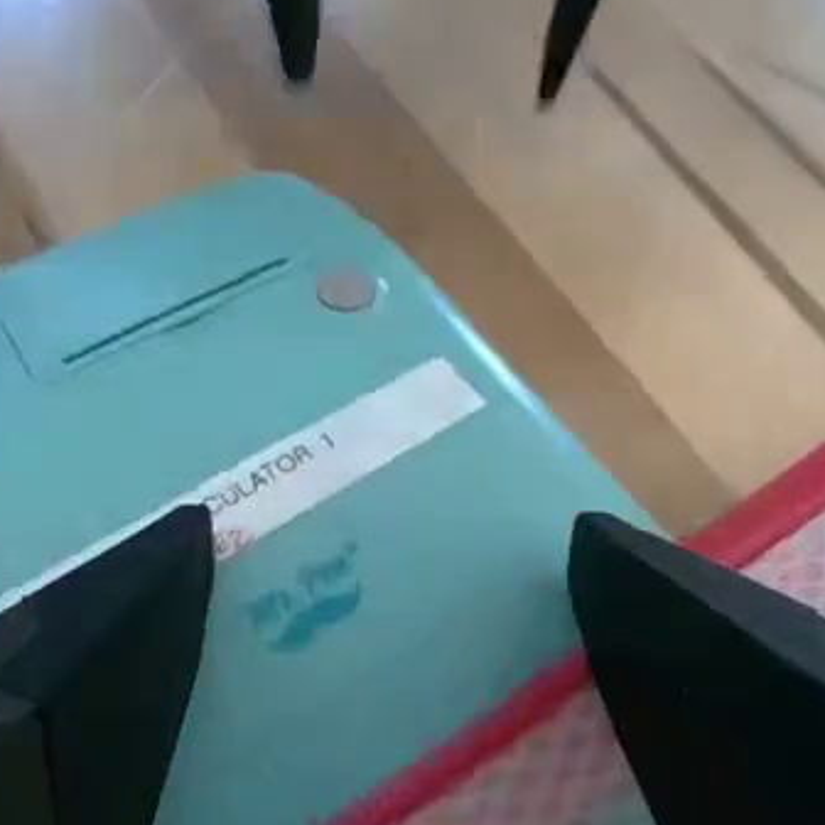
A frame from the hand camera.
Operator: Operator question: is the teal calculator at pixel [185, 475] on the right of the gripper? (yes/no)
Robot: no
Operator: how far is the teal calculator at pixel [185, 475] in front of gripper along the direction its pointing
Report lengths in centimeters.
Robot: ~2 cm
